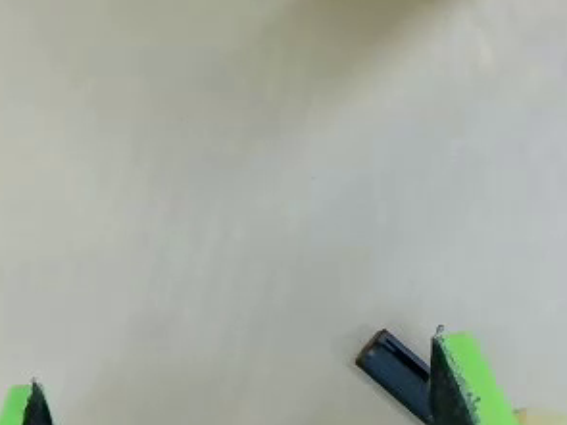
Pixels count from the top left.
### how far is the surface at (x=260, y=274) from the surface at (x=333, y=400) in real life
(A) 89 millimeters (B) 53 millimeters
B

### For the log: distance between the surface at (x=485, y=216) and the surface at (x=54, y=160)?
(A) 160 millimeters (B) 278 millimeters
A

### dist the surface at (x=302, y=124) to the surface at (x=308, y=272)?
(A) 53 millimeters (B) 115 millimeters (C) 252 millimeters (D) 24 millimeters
A

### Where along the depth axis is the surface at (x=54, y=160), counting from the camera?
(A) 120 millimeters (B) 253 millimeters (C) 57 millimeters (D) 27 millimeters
B

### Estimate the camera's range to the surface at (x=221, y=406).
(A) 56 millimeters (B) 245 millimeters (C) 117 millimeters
B

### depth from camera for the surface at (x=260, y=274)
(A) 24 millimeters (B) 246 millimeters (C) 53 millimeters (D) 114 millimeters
B

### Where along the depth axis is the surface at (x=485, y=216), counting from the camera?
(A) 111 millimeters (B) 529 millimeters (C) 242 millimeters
C

